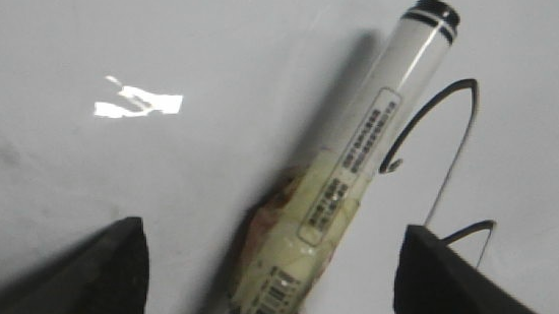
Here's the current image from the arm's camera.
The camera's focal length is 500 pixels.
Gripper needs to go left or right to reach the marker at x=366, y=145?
Right
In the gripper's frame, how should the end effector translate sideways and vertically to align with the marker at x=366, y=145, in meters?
Right by 0.023 meters, then up by 0.022 meters
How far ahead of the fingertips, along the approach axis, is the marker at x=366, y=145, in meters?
0.014 meters
